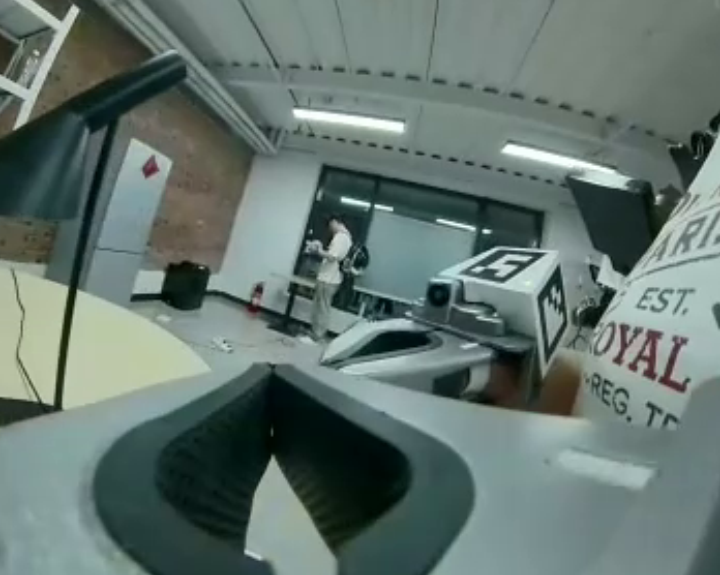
Q: Nearer to camera: the spot at (224, 305), or the spot at (309, 92)?
A: spot at (309, 92)
Q: Tell me the distance from the camera to the spot at (443, 214). Give it in metres. Leave out the unit.
A: 4.65
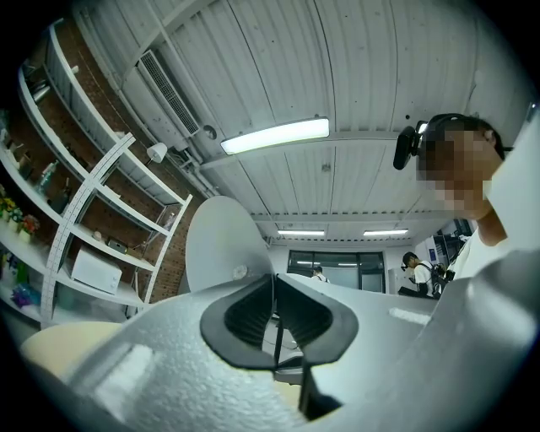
Q: Nearer to camera: the spot at (335, 215), or the spot at (321, 255)?
A: spot at (335, 215)
Q: Tell me the distance from the camera to the spot at (273, 249). Give it in metres. Leave out the unit.
A: 4.83
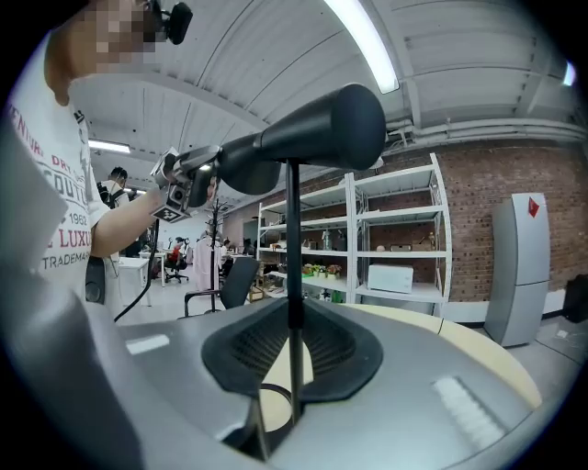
Q: Nearer to camera: the spot at (178, 229), or the spot at (224, 110)?
A: spot at (224, 110)
Q: Tell me the distance from the camera to the spot at (355, 207). Give it in metres. Leave out the unit.
A: 1.52
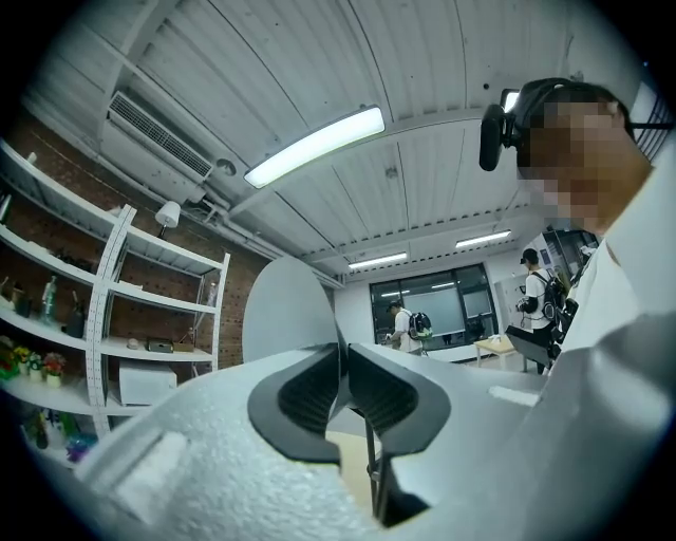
Q: Nearer to camera: the spot at (296, 226), or the spot at (442, 241)?
A: spot at (296, 226)
Q: Tell me the distance from the camera to the spot at (336, 215). Give it in metres. Leave out the unit.
A: 2.32
